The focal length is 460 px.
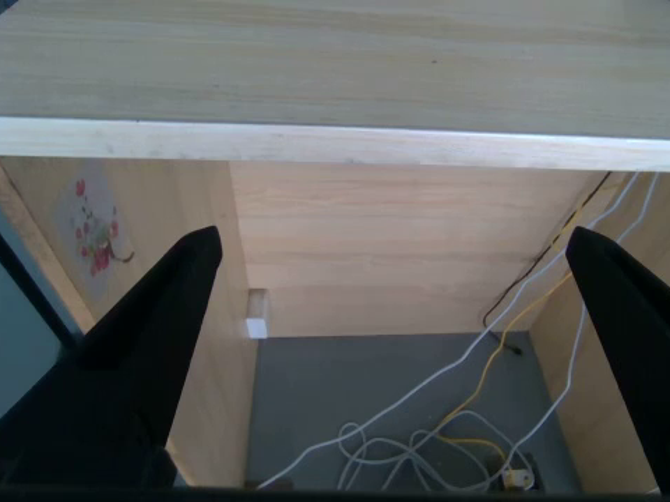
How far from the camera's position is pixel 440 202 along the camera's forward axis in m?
0.869

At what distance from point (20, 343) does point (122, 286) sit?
0.867 meters

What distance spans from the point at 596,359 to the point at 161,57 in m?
0.993

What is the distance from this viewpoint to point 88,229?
0.318 meters

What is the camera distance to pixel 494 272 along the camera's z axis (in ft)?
3.381

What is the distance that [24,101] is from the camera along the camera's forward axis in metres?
0.200

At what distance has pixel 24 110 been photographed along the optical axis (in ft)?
0.642

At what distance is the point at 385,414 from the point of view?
105.5 centimetres

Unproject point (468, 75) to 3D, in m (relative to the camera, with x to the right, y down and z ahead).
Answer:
(0.065, -0.085, 0.221)

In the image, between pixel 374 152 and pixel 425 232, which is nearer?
pixel 374 152

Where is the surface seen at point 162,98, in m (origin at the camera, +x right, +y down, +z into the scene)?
(-0.074, -0.066, 0.204)

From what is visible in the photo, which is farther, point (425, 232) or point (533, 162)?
point (425, 232)

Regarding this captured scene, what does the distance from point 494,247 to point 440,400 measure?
39.5cm

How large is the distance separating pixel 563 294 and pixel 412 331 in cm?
38.0

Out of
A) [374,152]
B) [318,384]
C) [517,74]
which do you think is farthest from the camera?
[318,384]

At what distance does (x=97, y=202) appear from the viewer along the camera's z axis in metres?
0.328

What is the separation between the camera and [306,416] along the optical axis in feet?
3.436

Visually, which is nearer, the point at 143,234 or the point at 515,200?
the point at 143,234

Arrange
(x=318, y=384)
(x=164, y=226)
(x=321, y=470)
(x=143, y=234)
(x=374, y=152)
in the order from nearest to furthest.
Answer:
(x=374, y=152) → (x=143, y=234) → (x=164, y=226) → (x=321, y=470) → (x=318, y=384)

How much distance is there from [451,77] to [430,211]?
0.677 metres

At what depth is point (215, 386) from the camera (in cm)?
70.4

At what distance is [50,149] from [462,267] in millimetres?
911

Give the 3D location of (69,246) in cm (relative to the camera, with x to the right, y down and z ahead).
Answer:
(-16.5, -0.3, 29.5)
